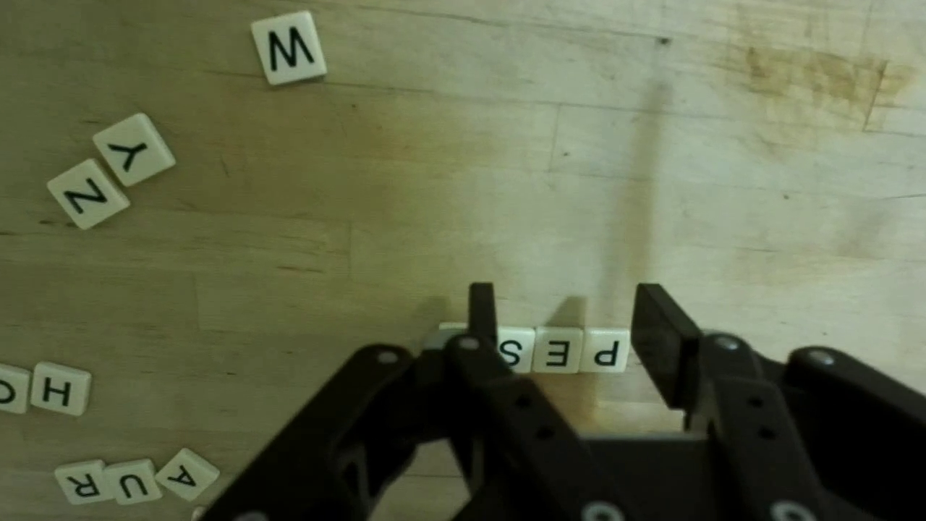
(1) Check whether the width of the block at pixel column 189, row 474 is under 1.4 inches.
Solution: Yes.
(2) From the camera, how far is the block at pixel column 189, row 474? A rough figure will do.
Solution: 22 centimetres.
